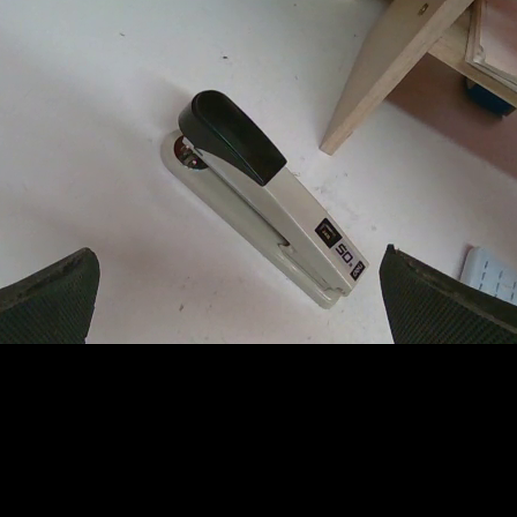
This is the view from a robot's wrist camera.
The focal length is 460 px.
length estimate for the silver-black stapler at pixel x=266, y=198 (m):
0.143
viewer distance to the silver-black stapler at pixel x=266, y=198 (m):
0.259
